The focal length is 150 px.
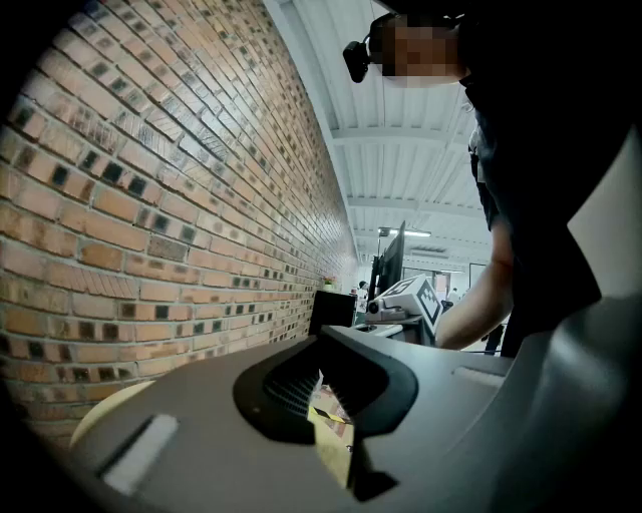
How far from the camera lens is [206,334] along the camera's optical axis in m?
0.44

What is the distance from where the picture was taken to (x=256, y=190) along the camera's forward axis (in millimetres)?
631

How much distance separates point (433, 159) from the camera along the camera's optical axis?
1672mm

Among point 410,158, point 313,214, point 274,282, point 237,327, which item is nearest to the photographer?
point 237,327

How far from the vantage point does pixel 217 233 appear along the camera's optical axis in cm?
47.8

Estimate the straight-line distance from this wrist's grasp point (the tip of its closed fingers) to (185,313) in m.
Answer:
0.53

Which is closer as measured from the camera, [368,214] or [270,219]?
[270,219]

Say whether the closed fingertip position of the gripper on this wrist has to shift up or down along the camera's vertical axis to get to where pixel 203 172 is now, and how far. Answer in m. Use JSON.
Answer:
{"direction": "up", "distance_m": 0.316}

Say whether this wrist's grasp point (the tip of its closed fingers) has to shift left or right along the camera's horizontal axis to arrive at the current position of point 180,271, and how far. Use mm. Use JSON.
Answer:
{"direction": "left", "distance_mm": 428}

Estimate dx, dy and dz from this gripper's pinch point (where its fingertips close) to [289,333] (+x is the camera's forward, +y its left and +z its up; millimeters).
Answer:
(1002, 253, -580)

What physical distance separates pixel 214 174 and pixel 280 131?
521mm

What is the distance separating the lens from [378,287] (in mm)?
1516

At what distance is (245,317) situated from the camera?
25.45 inches

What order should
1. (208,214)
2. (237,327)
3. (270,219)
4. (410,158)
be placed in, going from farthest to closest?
(410,158), (270,219), (237,327), (208,214)

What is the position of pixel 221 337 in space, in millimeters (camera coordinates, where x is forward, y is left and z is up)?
(509, 405, -342)

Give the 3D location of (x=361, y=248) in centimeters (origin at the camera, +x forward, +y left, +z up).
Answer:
(460.0, -128.3, 15.2)

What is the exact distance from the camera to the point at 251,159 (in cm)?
56.5

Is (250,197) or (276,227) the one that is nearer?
(250,197)

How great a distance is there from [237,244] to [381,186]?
277.1 centimetres

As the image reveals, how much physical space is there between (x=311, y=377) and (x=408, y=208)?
11.143 ft

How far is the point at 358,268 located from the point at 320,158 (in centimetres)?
373.3

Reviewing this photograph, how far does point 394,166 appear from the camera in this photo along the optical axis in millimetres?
2032

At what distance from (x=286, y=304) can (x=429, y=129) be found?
2468 millimetres

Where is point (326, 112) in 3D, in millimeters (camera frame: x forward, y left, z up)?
(1401, -74, 1669)

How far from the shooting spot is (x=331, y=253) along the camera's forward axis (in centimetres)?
208.5

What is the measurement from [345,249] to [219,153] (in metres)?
2.90

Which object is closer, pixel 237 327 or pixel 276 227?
pixel 237 327
